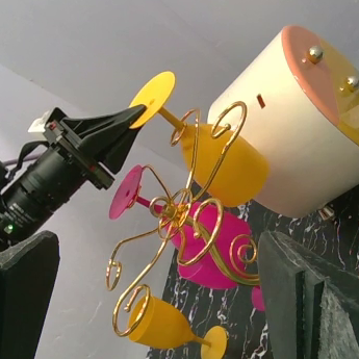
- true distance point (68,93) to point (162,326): 0.66 m.
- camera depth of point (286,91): 0.51 m.
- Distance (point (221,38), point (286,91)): 0.36 m.
